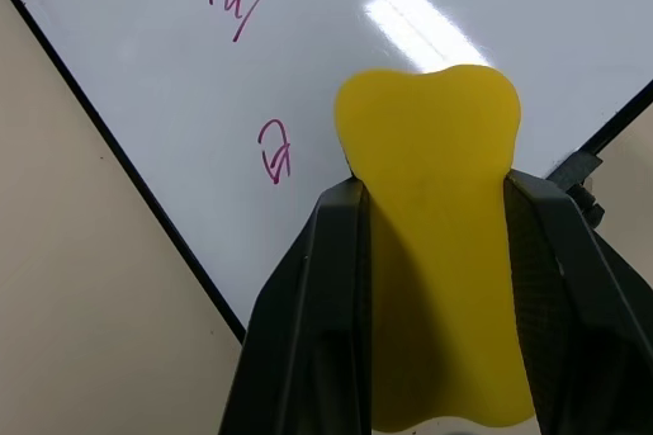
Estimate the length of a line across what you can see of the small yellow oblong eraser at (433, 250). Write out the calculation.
Real size ≈ 6.6 cm
Edge pixels: (426, 74), (441, 416)
Apparent size = √((441 − 426)² + (416 − 74)²) = 342 px
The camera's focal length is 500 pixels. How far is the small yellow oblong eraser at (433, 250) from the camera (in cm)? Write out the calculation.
Distance from the camera = focal length × real size ÷ apparent size = 500 × 6.6 ÷ 342 = 9.6 cm
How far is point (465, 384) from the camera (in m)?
0.089
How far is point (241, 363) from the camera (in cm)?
6.0
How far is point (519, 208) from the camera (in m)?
0.086
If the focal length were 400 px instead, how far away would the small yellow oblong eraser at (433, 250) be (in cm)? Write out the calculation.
Distance from the camera = focal length × real size ÷ apparent size = 400 × 6.6 ÷ 342 = 7.7 cm
